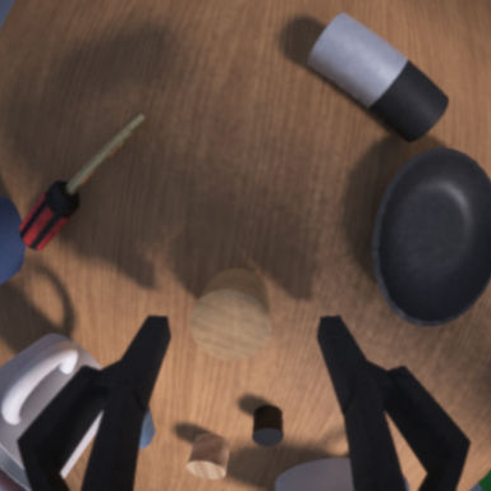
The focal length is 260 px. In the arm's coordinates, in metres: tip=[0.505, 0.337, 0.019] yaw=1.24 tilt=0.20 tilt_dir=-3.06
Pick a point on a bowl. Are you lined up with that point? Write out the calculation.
Bowl: at (436, 237)
Where the gripper would land: (247, 308)
Offset right in the picture: about 0.102 m
Offset up in the picture: about 0.040 m
Picture right, in the arm's axes = (cos(yaw), sin(yaw)) = (cos(1.24), sin(1.24)) = (0.325, 0.946)
Picture up, in the arm's axes = (-sin(yaw), cos(yaw)) = (-0.946, 0.325)
Move = offset right * picture right + offset up * picture up = 0.102 * (0.325, 0.946) + 0.040 * (-0.946, 0.325) = (-0.005, 0.109) m
Goal = tip + move = (0.505, 0.337) + (-0.005, 0.109) = (0.500, 0.446) m
Distance to move = sqrt((-0.005)^2 + 0.109^2) = 0.109 m
Lined up (within 0.02 m)? 0.109 >= 0.02, so no
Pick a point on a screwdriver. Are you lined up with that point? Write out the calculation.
Screwdriver: at (65, 196)
Where the gripper would land: (247, 308)
Offset right in the picture: about -0.095 m
Offset up in the picture: about 0.061 m
Picture right, in the arm's axes = (cos(yaw), sin(yaw)) = (cos(1.24), sin(1.24)) = (0.325, 0.946)
Picture up, in the arm's axes = (-sin(yaw), cos(yaw)) = (-0.946, 0.325)
Move = offset right * picture right + offset up * picture up = -0.095 * (0.325, 0.946) + 0.061 * (-0.946, 0.325) = (-0.089, -0.070) m
Goal = tip + move = (0.505, 0.337) + (-0.089, -0.070) = (0.416, 0.267) m
Distance to move = sqrt((-0.089)^2 + (-0.070)^2) = 0.113 m
Lined up (within 0.02 m)? 0.113 >= 0.02, so no
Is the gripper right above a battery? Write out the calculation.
Battery: at (379, 77)
Where the gripper would land: (247, 308)
Offset right in the picture: about 0.054 m
Offset up in the picture: about 0.110 m
Picture right, in the arm's axes = (cos(yaw), sin(yaw)) = (cos(1.24), sin(1.24)) = (0.325, 0.946)
Picture up, in the arm's axes = (-sin(yaw), cos(yaw)) = (-0.946, 0.325)
Move = offset right * picture right + offset up * picture up = 0.054 * (0.325, 0.946) + 0.110 * (-0.946, 0.325) = (-0.087, 0.087) m
Goal = tip + move = (0.505, 0.337) + (-0.087, 0.087) = (0.418, 0.424) m
Distance to move = sqrt((-0.087)^2 + 0.087^2) = 0.123 m
Lined up (within 0.02 m)? 0.123 >= 0.02, so no
